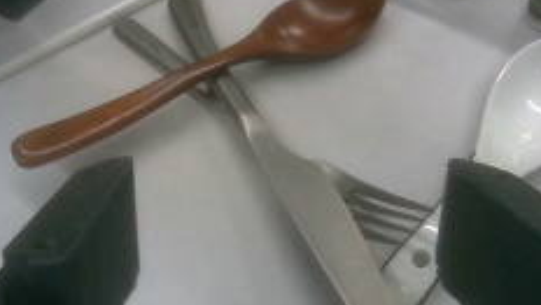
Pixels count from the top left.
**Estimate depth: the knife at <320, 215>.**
17.8 cm.

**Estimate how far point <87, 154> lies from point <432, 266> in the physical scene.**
15.0 cm.

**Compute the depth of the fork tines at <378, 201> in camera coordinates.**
19.7 cm.

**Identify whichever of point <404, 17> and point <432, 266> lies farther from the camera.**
Point <404, 17>.

